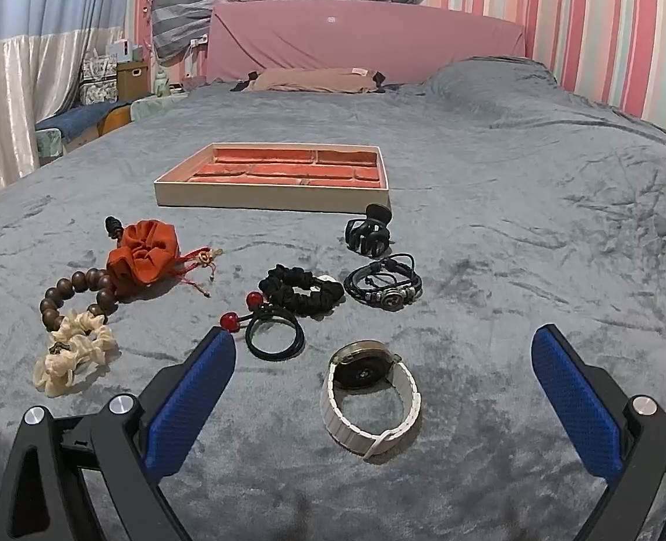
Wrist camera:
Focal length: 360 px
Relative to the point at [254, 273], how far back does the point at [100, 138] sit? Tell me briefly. Close to 23.0 inches.
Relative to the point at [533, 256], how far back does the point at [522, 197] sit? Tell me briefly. Close to 5.2 inches.
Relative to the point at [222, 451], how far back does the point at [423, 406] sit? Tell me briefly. Close to 1.5 inches.
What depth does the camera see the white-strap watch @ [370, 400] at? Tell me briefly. That's 9.2 inches.
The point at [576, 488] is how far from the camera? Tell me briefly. The point at [576, 488] sits about 6.1 inches away.
